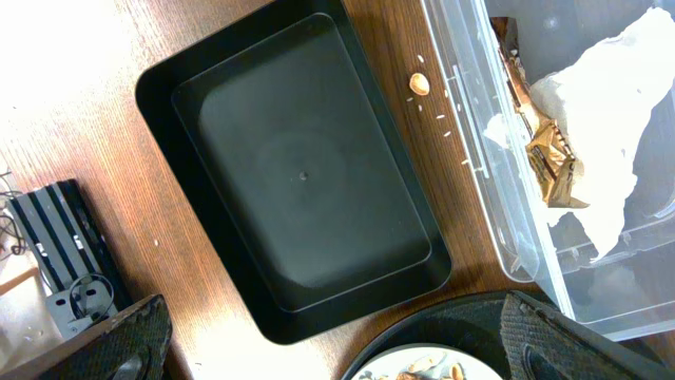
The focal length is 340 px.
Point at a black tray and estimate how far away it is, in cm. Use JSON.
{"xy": [264, 107], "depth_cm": 31.4}
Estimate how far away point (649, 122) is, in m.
0.295
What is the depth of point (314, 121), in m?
0.314
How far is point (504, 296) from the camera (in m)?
0.326
